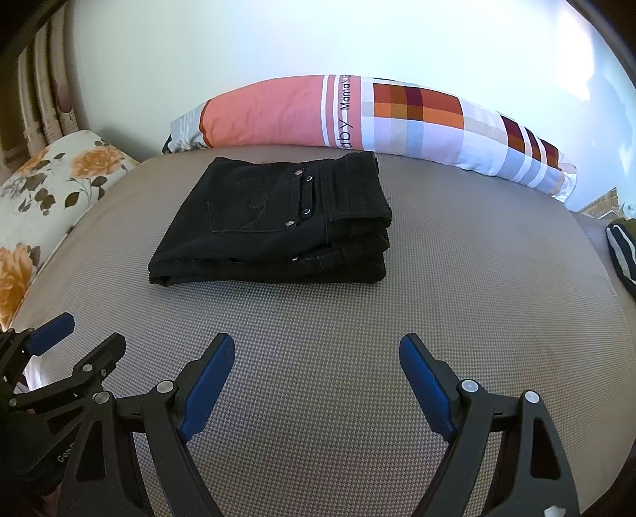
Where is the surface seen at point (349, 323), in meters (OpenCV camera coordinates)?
(0.029, 0.046, 0.208)

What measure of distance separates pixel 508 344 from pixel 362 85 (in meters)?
0.468

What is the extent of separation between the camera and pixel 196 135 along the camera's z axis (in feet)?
1.565

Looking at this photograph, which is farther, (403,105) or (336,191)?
(403,105)

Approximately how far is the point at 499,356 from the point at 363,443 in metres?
0.148

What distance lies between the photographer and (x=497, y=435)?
4.93 inches

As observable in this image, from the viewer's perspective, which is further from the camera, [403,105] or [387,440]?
[403,105]

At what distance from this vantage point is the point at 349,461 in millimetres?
133

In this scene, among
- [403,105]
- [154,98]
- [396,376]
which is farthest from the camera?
[154,98]

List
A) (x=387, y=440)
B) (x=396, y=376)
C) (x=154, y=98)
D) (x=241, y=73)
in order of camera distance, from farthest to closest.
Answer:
(x=154, y=98)
(x=241, y=73)
(x=396, y=376)
(x=387, y=440)

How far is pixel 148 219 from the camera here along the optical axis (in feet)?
1.077

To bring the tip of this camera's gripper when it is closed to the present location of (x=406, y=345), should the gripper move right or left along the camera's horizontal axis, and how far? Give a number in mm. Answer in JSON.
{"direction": "right", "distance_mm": 40}

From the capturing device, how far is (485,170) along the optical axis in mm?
392

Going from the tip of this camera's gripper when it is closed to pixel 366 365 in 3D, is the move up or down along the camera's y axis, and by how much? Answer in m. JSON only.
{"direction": "down", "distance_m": 0.039}

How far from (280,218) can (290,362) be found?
149 millimetres

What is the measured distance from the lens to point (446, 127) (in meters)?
0.343

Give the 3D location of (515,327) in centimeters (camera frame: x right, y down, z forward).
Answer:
(20.8, 6.0, 18.9)

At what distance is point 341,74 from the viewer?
0.393 metres

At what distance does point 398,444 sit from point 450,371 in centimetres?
10.7

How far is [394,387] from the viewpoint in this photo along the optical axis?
169mm

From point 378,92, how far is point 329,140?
140 millimetres

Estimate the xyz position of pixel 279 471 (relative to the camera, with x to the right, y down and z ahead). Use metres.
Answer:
(-0.026, 0.142, 0.129)

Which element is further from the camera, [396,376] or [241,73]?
[241,73]

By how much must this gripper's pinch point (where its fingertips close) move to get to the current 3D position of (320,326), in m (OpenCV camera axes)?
(0.002, 0.011, 0.078)

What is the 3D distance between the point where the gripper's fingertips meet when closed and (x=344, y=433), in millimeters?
85

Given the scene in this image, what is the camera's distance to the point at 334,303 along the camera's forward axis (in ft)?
0.730

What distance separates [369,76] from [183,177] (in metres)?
0.434
